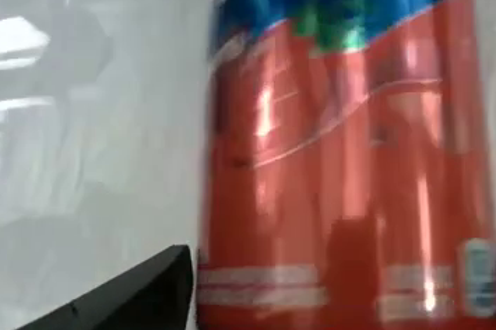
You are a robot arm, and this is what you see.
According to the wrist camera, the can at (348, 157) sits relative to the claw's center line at 3.5 centimetres up.
